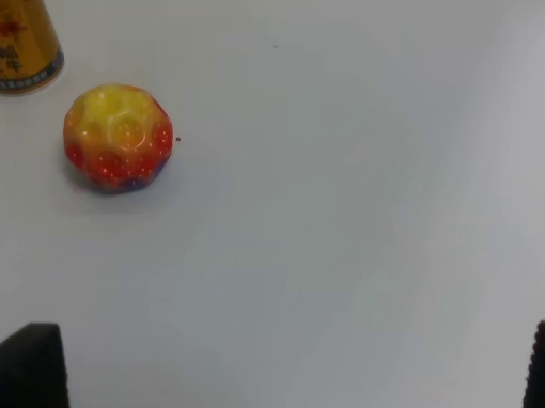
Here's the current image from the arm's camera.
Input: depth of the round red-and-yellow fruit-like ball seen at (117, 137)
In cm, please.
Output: Approx. 34.4 cm
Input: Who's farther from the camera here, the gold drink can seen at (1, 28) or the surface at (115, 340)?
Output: The gold drink can seen at (1, 28)
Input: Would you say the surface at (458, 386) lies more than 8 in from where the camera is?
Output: Yes
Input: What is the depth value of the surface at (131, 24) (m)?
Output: Approx. 0.480 m
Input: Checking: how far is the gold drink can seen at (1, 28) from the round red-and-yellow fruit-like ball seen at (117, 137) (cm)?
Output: Approx. 10.7 cm
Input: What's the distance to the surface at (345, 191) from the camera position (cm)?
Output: Approx. 38.1 cm
